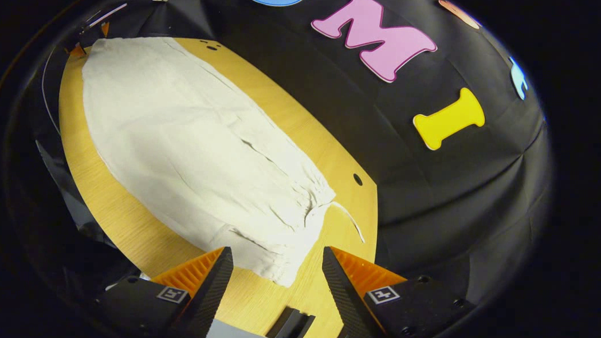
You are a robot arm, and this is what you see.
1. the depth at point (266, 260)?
216mm
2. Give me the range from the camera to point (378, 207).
795mm
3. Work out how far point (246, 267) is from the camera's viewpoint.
192mm
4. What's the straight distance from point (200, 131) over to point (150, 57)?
361mm
